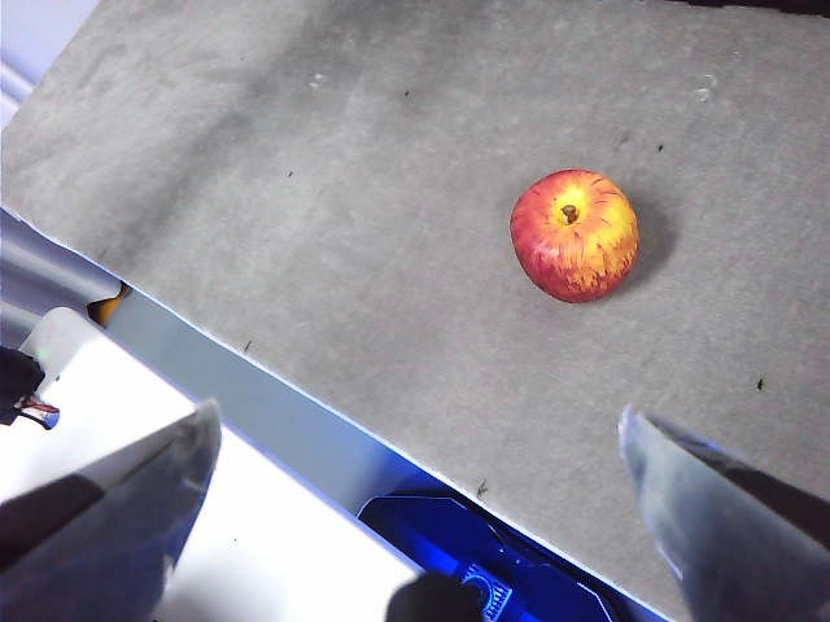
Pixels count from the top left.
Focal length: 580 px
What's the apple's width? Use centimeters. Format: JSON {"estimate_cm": 6.6}
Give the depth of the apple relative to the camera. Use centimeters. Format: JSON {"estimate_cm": 31.4}
